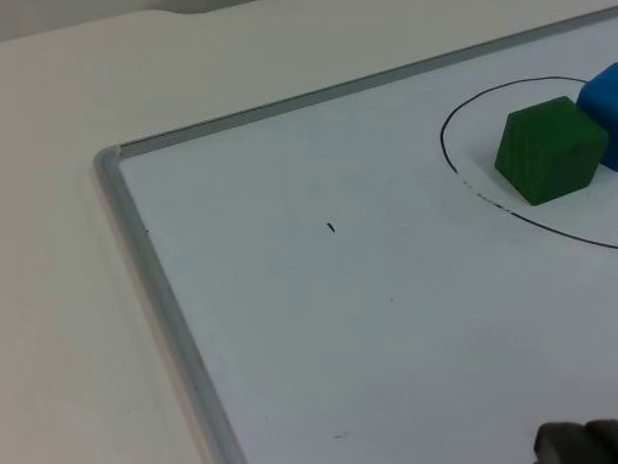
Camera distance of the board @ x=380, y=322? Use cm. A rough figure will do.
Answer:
Approximately 47cm
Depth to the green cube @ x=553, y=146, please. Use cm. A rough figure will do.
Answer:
Approximately 50cm
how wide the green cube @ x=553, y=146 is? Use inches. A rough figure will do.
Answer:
Approximately 3in
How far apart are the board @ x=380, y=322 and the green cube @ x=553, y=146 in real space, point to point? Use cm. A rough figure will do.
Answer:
Approximately 17cm
